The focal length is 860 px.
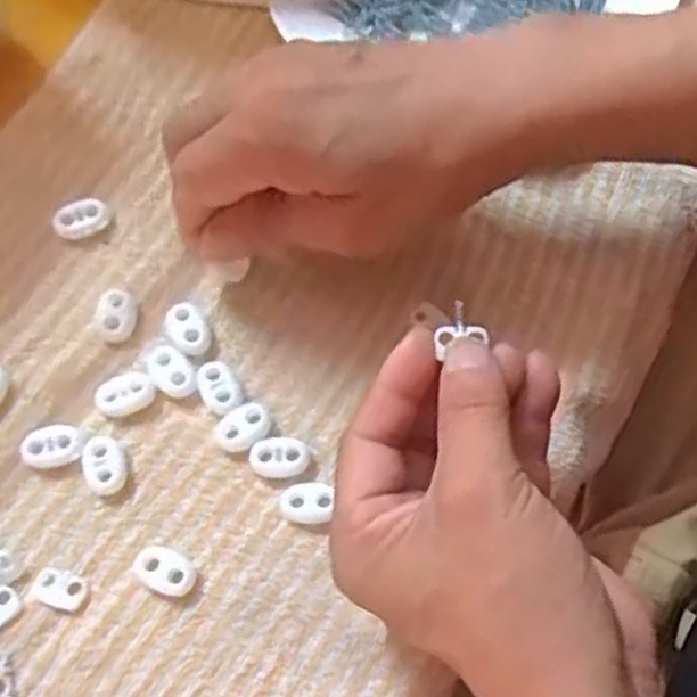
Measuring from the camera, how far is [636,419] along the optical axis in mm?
419

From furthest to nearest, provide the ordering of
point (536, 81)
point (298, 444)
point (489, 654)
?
1. point (298, 444)
2. point (536, 81)
3. point (489, 654)

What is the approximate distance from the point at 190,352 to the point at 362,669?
14.0 cm

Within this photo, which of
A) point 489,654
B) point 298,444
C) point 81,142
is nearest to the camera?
point 489,654

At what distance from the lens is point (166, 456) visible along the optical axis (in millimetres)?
336

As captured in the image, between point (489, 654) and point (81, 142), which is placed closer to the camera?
point (489, 654)

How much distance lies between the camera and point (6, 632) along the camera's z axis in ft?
1.010

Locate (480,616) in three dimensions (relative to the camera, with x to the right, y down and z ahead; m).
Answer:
(0.036, 0.073, 0.226)

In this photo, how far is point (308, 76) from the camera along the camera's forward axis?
0.295 metres

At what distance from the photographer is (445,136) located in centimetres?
28.9

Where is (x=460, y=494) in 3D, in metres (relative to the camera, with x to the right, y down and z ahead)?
(0.032, 0.041, 0.238)

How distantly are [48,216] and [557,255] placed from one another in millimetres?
213

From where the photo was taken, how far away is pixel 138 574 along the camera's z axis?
0.312 meters

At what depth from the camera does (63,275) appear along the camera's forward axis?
371 millimetres

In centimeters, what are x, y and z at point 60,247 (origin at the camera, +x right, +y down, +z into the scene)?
(-11.7, -4.0, 37.6)

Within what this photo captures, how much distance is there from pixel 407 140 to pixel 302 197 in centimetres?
4.3

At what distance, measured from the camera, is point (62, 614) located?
12.26 inches

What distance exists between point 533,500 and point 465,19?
261 mm

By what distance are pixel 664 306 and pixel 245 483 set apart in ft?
0.631

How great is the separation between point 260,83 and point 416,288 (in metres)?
0.101

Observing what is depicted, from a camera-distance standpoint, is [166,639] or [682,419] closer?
[166,639]

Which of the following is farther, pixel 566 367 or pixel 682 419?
pixel 682 419

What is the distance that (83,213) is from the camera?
377mm
